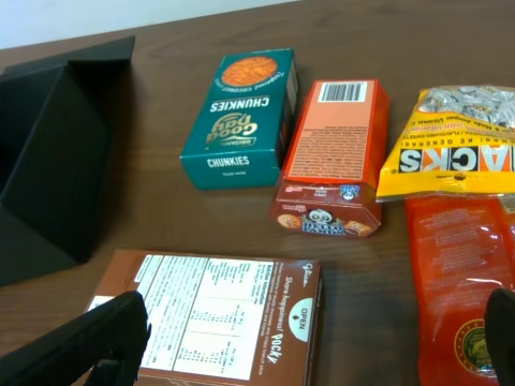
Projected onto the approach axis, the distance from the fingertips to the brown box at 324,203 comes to 13.7 cm.
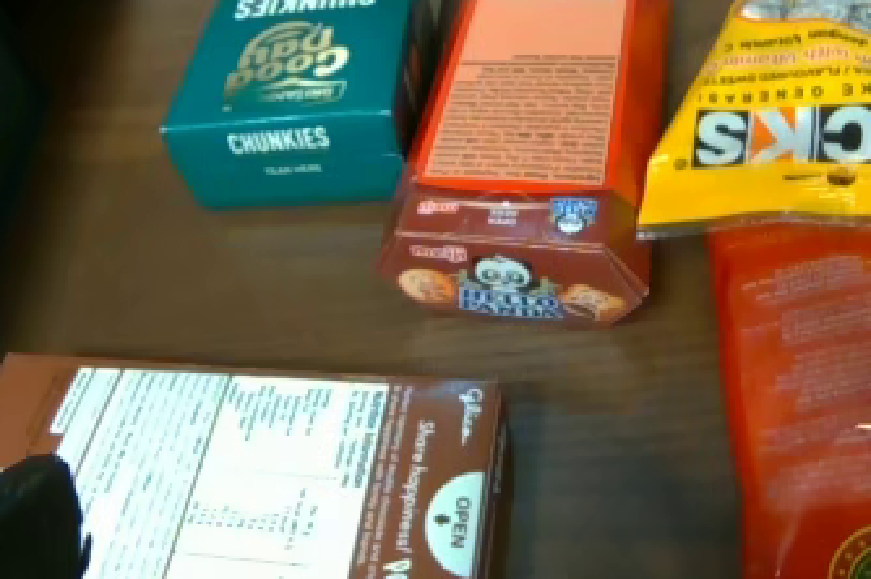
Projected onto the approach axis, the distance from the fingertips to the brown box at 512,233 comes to 13.8 cm.
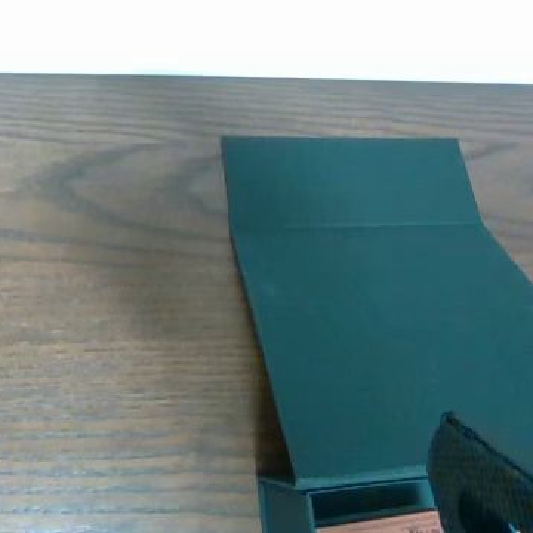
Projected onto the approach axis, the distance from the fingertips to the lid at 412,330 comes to 17.1 cm.
